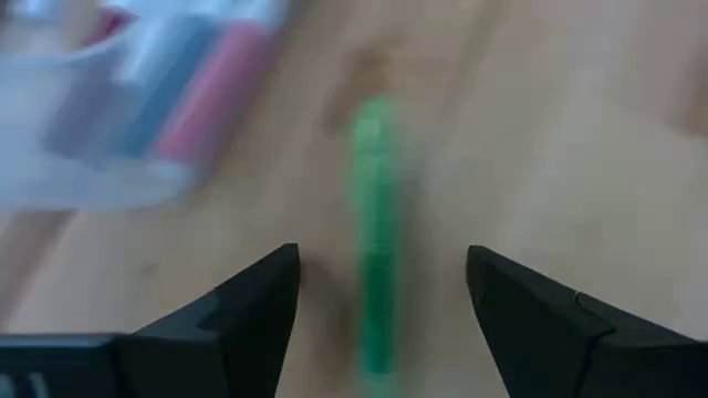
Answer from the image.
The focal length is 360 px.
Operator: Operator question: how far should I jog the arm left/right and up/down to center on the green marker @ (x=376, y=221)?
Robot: 0.4cm to the left / 1.2cm up
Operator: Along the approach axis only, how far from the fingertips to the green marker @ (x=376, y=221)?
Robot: 0.6cm
